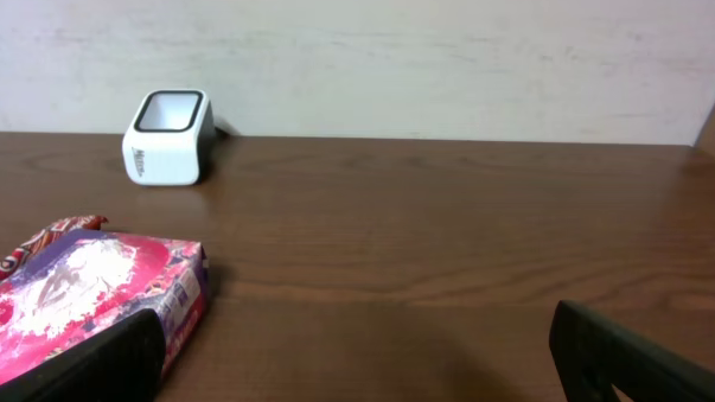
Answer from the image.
What is the distance between the surface at (503, 53) and the surface at (506, 159), measured point to point? 147 mm
Tell which is farther away: the surface at (632, 214) or the surface at (273, 389). the surface at (632, 214)
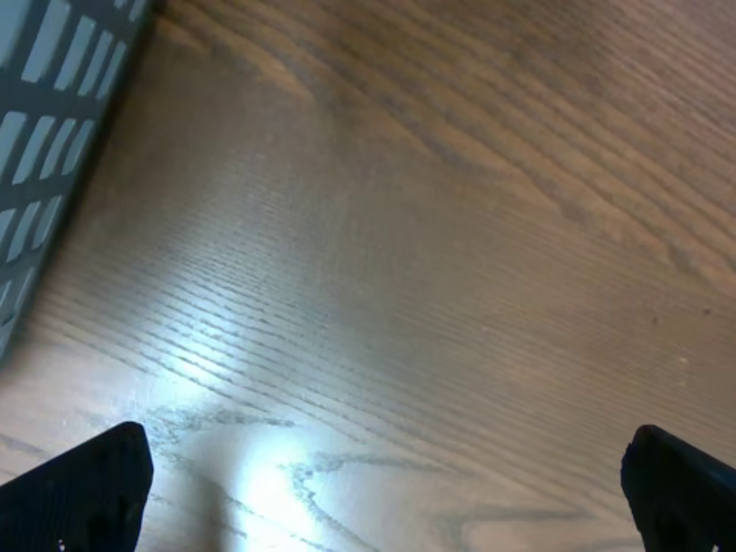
What is the distance between the surface at (549, 101) and the surface at (3, 282), measured point to point? 300 mm
Tell which is farther away: the surface at (549, 101) or the surface at (3, 282). the surface at (549, 101)
